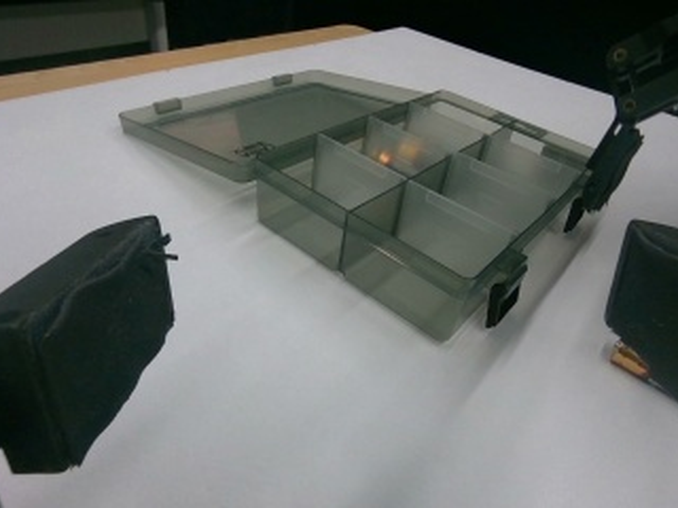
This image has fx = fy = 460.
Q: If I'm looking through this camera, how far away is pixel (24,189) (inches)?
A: 10.3 in.
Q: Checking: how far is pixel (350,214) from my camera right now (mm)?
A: 209 mm.
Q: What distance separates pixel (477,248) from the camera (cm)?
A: 22.8 cm.
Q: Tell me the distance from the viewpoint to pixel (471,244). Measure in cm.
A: 23.0 cm.
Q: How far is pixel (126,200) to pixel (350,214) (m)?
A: 0.140 m.
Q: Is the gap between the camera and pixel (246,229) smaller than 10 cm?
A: No.
